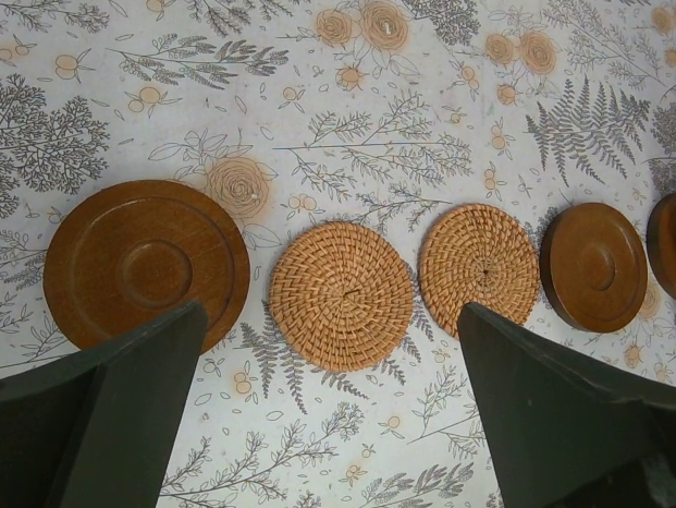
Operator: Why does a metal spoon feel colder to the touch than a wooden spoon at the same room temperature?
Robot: Metal conducts heat away from the hand more quickly than wood does.
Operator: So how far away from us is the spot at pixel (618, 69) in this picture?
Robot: ~15.6 inches
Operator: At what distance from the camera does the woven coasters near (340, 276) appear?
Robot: ~11.1 inches
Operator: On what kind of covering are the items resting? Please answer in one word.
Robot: Tablecloth
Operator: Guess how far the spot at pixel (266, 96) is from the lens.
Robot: ~11.2 inches
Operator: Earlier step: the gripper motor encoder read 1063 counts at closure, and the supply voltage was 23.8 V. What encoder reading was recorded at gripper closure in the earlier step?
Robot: The encoder reading at gripper closure was 1063 counts.
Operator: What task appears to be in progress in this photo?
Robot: Arranging round items in a row
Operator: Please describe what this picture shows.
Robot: Dark gripper fingers are positioned above a row of round brown wooden pieces and two round woven mats on a pale cloth printed with flowers and ferns.
